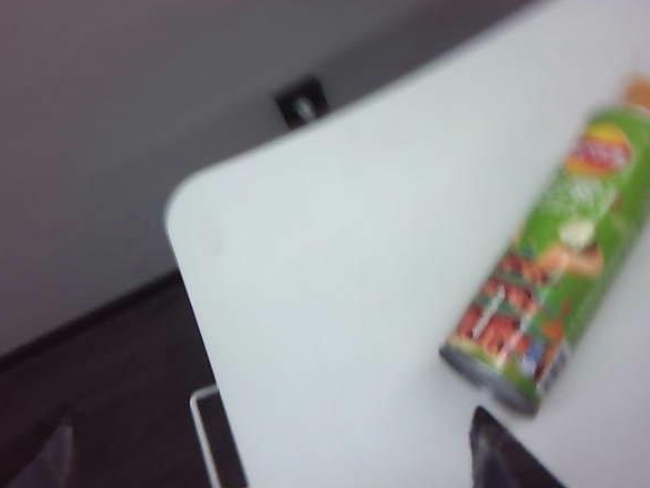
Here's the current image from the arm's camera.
Gripper needs to go left or right to reach the tub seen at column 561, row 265?

right

What advance is still needed to bring the fingertips level with the tub? (in inches)

around 7.7 inches

